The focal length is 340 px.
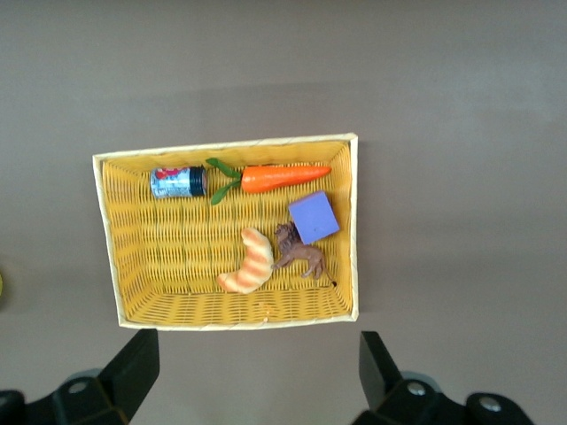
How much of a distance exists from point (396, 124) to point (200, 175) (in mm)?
320

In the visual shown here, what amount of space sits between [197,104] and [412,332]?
1.752 ft

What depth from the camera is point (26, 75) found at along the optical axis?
21.64 inches

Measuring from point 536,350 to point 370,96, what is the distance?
1.743ft

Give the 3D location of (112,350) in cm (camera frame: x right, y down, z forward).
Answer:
(-31.6, 24.9, 62.1)

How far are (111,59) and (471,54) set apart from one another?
570 millimetres

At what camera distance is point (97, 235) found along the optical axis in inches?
23.20

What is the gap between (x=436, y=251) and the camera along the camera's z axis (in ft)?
1.902

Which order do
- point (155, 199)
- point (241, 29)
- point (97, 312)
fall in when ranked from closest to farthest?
point (241, 29)
point (155, 199)
point (97, 312)

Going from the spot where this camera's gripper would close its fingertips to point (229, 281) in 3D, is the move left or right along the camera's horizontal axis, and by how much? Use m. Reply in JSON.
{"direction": "left", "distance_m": 0.084}

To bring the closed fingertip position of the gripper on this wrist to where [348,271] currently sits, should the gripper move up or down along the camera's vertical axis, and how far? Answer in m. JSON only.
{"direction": "down", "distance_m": 0.030}

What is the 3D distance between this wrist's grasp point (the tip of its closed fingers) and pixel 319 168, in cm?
40.3

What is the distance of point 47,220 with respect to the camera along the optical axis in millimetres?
587

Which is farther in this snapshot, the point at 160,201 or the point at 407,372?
the point at 407,372

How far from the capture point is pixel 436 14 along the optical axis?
0.523 m

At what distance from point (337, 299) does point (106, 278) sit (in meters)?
0.403

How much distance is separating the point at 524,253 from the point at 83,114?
0.772m

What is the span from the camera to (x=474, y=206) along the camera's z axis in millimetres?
567

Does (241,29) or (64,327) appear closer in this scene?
(241,29)

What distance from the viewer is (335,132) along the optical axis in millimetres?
554

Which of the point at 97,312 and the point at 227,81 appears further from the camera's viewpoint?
the point at 97,312

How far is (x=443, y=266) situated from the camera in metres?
0.583

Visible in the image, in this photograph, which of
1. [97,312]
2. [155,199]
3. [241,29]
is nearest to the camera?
[241,29]

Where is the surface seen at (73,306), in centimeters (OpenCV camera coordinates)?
(-38.2, 16.7, 61.1)

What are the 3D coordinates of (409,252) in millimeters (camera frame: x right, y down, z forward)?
(210, 66, 581)

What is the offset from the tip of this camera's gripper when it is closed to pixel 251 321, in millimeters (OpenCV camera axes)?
(-44, 113, 384)

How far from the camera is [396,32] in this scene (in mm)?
528
